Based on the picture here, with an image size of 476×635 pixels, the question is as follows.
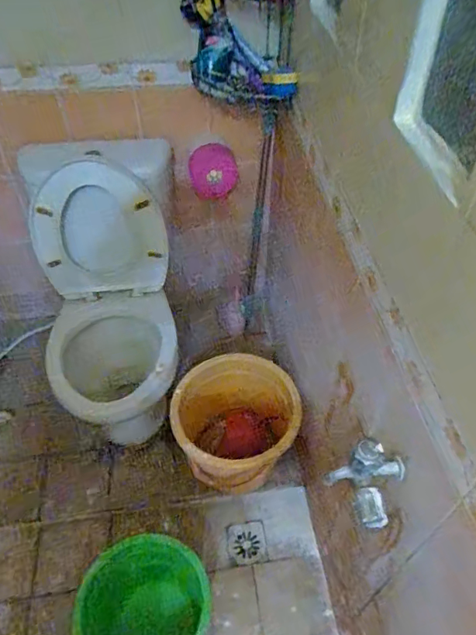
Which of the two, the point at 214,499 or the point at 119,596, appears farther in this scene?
the point at 214,499

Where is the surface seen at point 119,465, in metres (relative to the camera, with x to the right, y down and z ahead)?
(-0.355, 0.444, 1.456)

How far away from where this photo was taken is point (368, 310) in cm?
133.6

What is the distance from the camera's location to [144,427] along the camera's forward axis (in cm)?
143.8

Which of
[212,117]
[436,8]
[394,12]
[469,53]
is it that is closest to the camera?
[436,8]

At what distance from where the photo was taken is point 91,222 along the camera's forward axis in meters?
1.31

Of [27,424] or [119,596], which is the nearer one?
[119,596]

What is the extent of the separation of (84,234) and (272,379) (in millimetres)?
670

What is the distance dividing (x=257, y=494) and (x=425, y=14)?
1.25 meters

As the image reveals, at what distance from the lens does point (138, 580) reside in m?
1.12

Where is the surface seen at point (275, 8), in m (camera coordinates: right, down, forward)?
(0.087, -0.714, 1.094)

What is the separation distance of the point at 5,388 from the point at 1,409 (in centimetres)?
6.5

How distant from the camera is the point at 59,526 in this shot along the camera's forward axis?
4.561ft

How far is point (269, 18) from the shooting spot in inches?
43.89

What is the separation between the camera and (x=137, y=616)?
42.81 inches

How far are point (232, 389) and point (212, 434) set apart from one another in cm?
16.1

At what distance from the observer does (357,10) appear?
0.99 metres

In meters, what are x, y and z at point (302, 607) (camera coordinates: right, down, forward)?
(0.170, 0.761, 1.262)

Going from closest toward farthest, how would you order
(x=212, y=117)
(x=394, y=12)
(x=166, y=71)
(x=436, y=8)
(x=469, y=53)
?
1. (x=436, y=8)
2. (x=469, y=53)
3. (x=394, y=12)
4. (x=166, y=71)
5. (x=212, y=117)

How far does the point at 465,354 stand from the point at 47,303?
1.23 meters

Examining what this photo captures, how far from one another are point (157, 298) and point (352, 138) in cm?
72.6

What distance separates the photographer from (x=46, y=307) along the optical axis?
60.47 inches

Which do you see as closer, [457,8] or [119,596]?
[457,8]
